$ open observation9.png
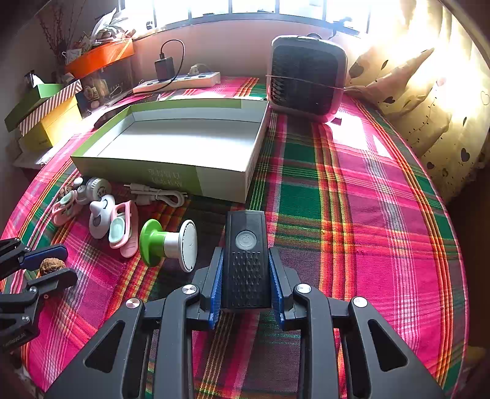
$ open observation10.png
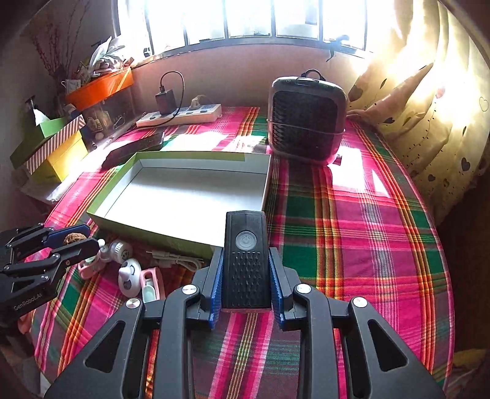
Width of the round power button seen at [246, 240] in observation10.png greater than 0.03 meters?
No
